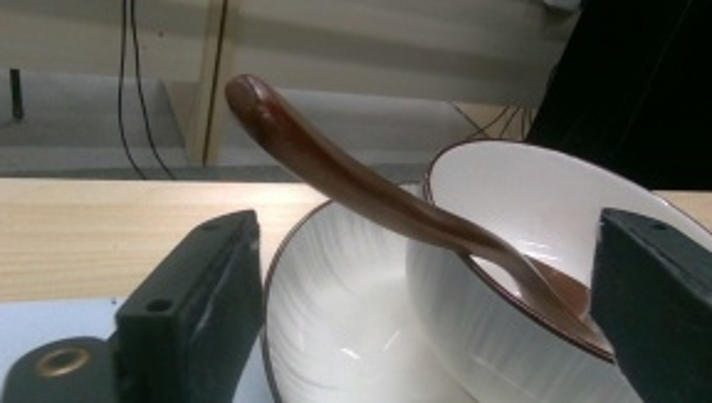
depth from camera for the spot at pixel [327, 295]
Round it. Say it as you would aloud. Nineteen centimetres.
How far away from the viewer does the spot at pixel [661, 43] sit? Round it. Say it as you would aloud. One hundred twenty-five centimetres.
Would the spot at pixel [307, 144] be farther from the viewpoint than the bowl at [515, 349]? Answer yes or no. No.
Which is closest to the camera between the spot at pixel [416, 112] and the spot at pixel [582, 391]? The spot at pixel [582, 391].
